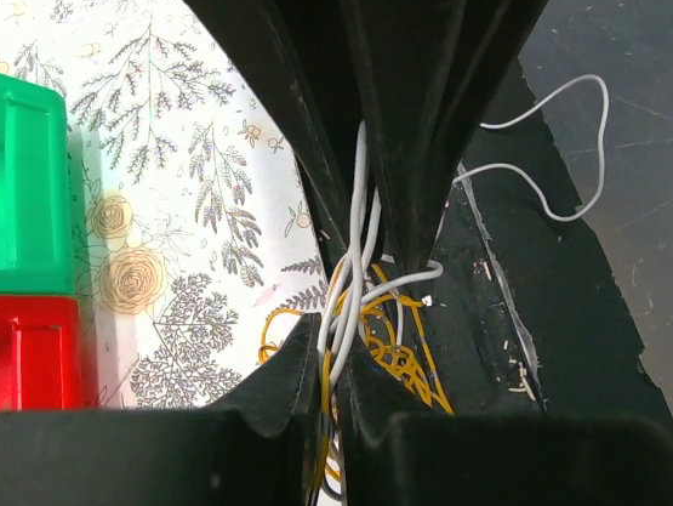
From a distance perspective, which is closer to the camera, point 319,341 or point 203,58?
point 319,341

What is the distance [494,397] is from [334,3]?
0.207 m

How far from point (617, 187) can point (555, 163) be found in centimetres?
3.4

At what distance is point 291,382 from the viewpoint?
9.0 centimetres

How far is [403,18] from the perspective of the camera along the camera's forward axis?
0.071 meters

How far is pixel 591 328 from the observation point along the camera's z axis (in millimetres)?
239

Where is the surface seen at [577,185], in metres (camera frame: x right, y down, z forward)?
(0.131, -0.037, 0.259)

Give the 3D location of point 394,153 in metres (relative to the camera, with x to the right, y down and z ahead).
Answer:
(0.011, -0.019, 0.093)

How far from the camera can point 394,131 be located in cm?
8.9

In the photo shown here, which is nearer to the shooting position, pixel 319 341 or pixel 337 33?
pixel 337 33

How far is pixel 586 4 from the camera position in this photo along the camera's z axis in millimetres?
288

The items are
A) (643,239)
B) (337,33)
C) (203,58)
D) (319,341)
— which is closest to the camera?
(337,33)

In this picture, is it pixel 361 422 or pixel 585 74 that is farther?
pixel 585 74

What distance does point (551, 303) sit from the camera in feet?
0.797

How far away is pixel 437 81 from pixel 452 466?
0.064 meters

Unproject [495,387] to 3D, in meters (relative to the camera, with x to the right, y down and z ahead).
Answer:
(0.080, 0.068, 0.238)

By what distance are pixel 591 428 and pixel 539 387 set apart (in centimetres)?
22.3

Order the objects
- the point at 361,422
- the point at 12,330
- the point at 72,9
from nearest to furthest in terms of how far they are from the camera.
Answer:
the point at 361,422
the point at 12,330
the point at 72,9

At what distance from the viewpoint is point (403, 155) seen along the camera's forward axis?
0.093 m

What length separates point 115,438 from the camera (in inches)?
1.24

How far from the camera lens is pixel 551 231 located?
0.254m

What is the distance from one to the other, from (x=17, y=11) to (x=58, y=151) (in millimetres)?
145
